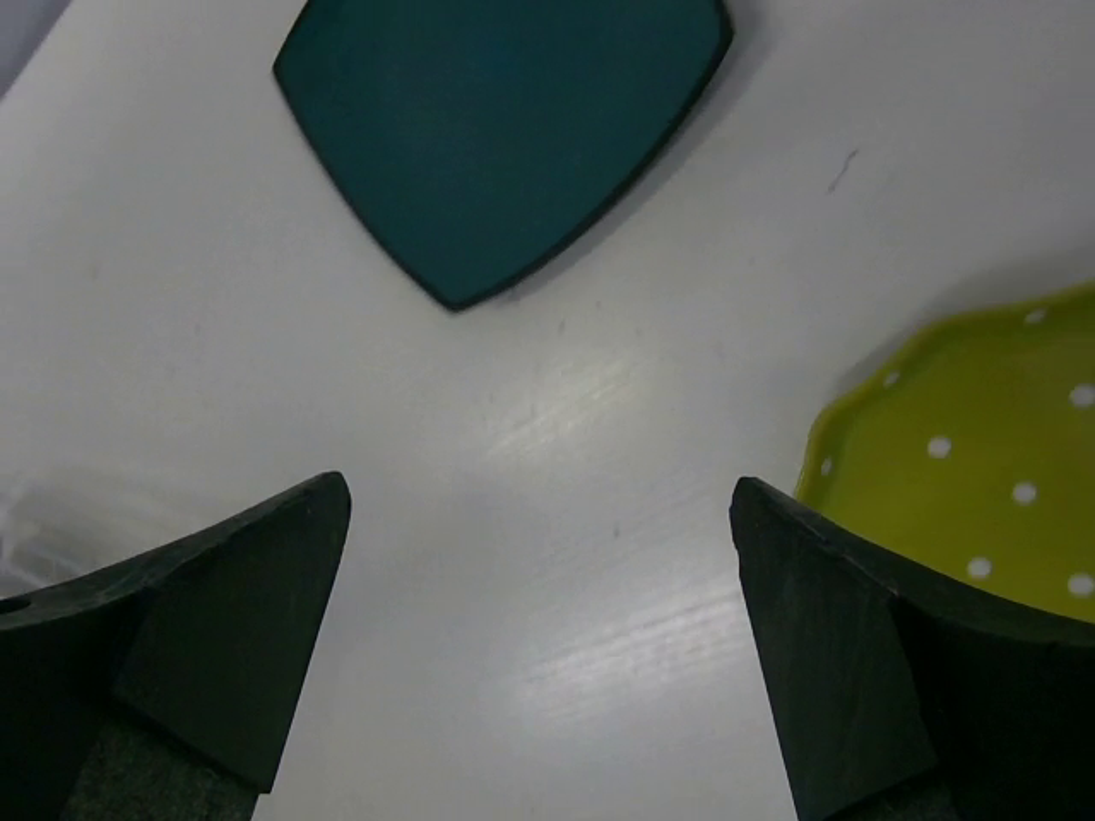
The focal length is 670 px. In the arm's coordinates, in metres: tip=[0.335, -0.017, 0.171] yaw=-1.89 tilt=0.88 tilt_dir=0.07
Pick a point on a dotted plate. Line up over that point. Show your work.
Dotted plate: at (976, 462)
Spot straight below the gripper: (704, 424)
Error right in the picture ≈ 0.102 m
Error up in the picture ≈ -0.009 m
Picture right, in the arm's axes = (cos(yaw), sin(yaw)) = (cos(-1.89), sin(-1.89)) = (-0.314, -0.949)
Picture up, in the arm's axes = (-sin(yaw), cos(yaw)) = (0.949, -0.314)
Move = error right × picture right + error up × picture up = 0.102 × (-0.314, -0.949) + (-0.009) × (0.949, -0.314) = (-0.041, -0.094) m
Target = tip + move = (0.335, -0.017) + (-0.041, -0.094) = (0.294, -0.111) m
Distance to move = √((-0.041)² + (-0.094)²) = 0.103 m
Lined up before the move (within 0.02 m)? 0.103 ≥ 0.02, so no
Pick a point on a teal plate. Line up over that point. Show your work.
Teal plate: at (497, 120)
Spot straight below the gripper: (704, 424)
Error right in the picture ≈ -0.089 m
Error up in the picture ≈ 0.133 m
Picture right, in the arm's axes = (cos(yaw), sin(yaw)) = (cos(-1.89), sin(-1.89)) = (-0.314, -0.949)
Picture up, in the arm's axes = (-sin(yaw), cos(yaw)) = (0.949, -0.314)
Move = error right × picture right + error up × picture up = -0.089 × (-0.314, -0.949) + 0.133 × (0.949, -0.314) = (0.154, 0.043) m
Target = tip + move = (0.335, -0.017) + (0.154, 0.043) = (0.489, 0.026) m
Distance to move = √(0.154² + 0.043²) = 0.160 m
Lined up before the move (within 0.02 m)? 0.160 ≥ 0.02, so no
